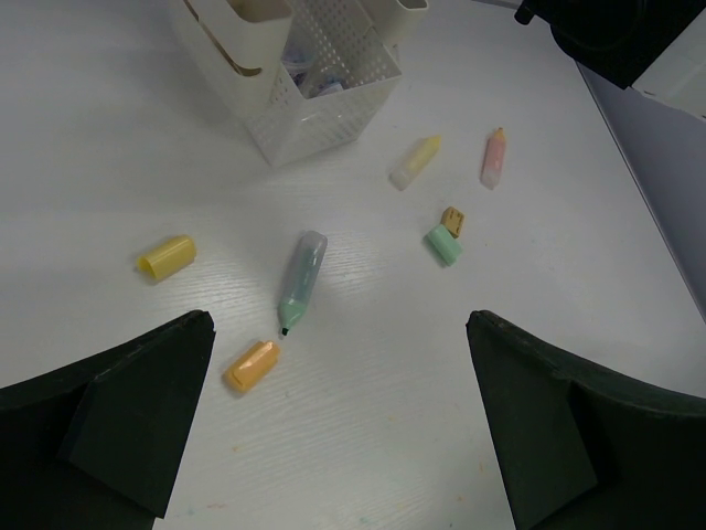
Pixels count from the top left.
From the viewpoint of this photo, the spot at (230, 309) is 363 millimetres away.
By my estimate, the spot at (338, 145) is 466 millimetres from the camera.
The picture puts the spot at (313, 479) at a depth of 345 millimetres.
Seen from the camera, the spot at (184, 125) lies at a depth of 403 millimetres.
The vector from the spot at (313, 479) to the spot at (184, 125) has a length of 335 millimetres.
